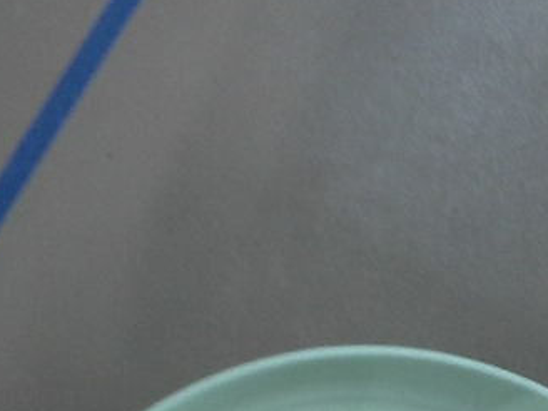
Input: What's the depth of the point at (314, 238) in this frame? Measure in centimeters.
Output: Approximately 26.1 centimeters.
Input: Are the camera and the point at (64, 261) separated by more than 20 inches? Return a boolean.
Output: False
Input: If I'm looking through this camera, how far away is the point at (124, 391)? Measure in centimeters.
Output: Approximately 25.2 centimeters.
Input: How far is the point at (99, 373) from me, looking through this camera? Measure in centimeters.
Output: Approximately 25.3 centimeters.
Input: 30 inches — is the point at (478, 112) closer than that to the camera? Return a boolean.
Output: True
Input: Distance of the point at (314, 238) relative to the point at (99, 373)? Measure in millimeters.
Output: Approximately 85 millimeters.
